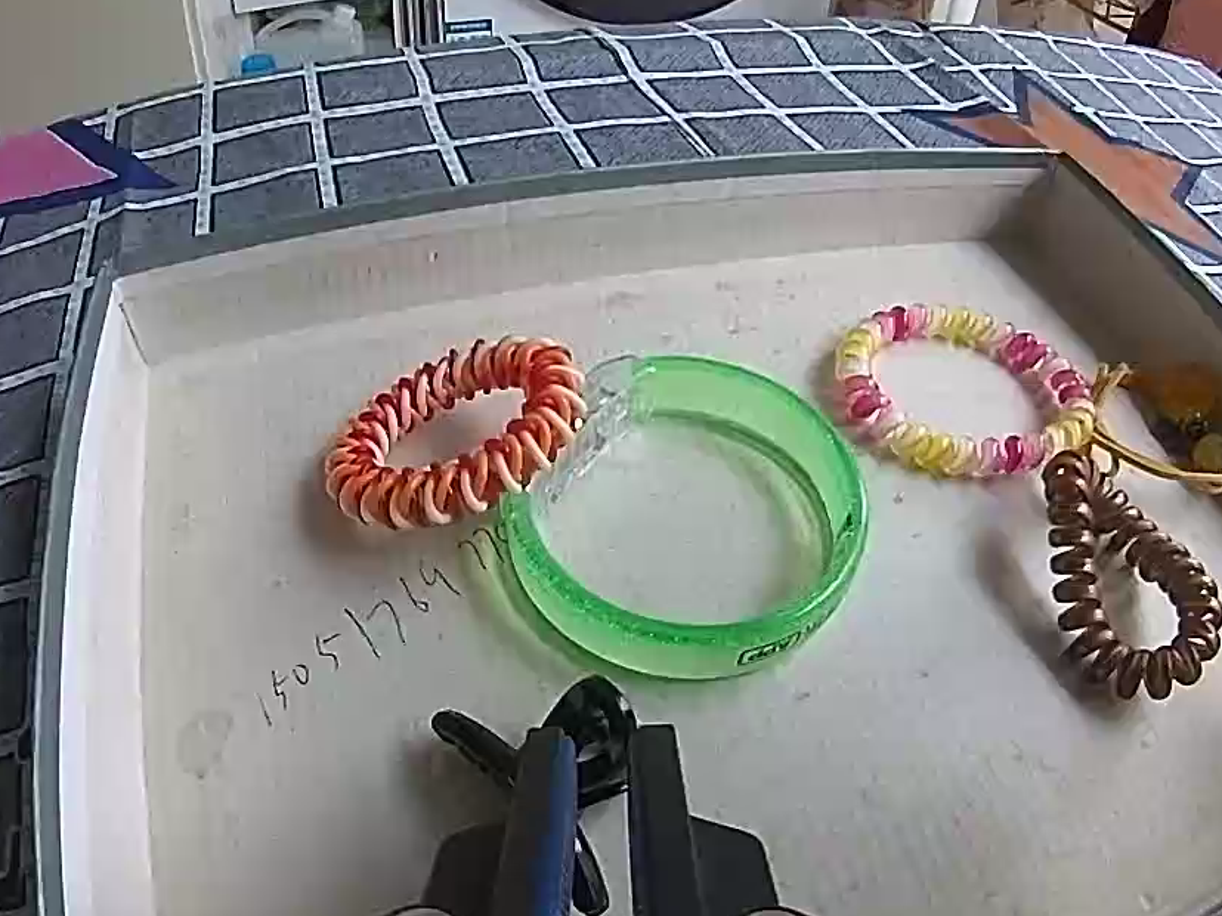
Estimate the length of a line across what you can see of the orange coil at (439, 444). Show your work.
Physical size ≈ 5.6 cm
Endpoints: (337, 502), (578, 367)
Apparent size = √((578 − 337)² + (502 − 367)²) = 276 px
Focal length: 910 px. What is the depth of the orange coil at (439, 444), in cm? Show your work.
Distance from the camera = focal length × physical size ÷ apparent size = 910 × 5.6 ÷ 276 = 18.5 cm
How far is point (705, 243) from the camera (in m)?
0.247
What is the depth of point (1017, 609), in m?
0.184
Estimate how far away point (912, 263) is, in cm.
26.3
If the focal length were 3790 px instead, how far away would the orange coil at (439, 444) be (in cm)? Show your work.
Distance from the camera = focal length × physical size ÷ apparent size = 3790 × 5.6 ÷ 276 = 76.9 cm
